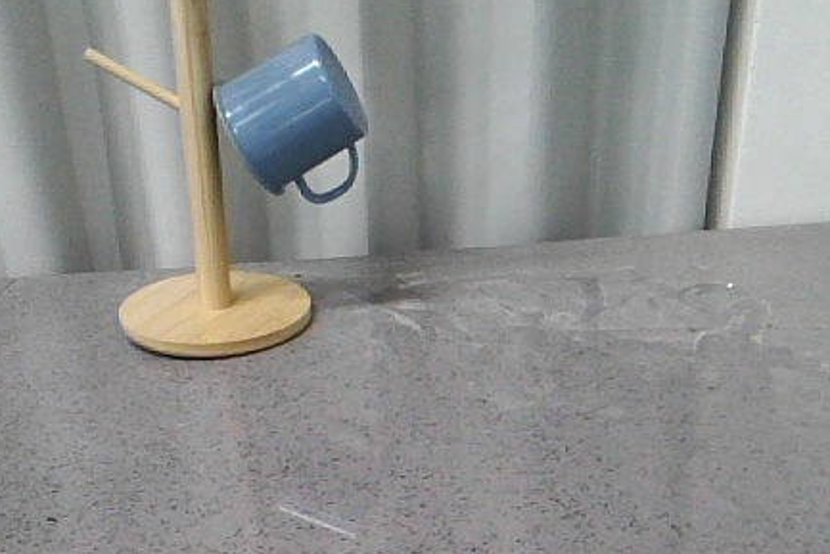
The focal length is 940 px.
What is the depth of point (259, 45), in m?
0.703
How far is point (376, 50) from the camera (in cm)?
70.8
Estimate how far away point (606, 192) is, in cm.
76.7
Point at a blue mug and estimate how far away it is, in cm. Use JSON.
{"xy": [294, 112], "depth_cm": 53.7}
